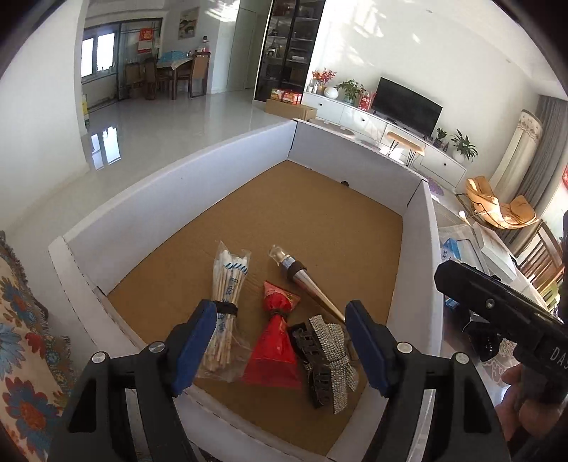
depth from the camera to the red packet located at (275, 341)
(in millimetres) 165 mm from the camera.
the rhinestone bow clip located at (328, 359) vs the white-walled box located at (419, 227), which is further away The white-walled box, by depth.
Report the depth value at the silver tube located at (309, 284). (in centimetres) It's roughly 22.9 cm from the lens.
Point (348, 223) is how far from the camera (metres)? 0.357 m, roughly.
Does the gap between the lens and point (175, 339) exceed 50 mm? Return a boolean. True
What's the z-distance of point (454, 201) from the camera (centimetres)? Close to 193.1 cm.
